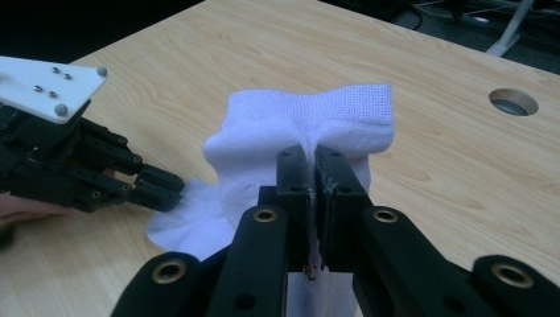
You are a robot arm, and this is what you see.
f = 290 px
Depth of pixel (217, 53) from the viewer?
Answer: Around 45.4 centimetres
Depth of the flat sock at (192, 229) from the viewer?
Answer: Around 25.8 centimetres
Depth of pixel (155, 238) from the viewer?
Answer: Around 25.5 centimetres
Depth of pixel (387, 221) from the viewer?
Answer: Around 6.8 centimetres
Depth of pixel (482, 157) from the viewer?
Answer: Around 29.0 centimetres
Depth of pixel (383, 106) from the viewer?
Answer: Around 10.2 centimetres
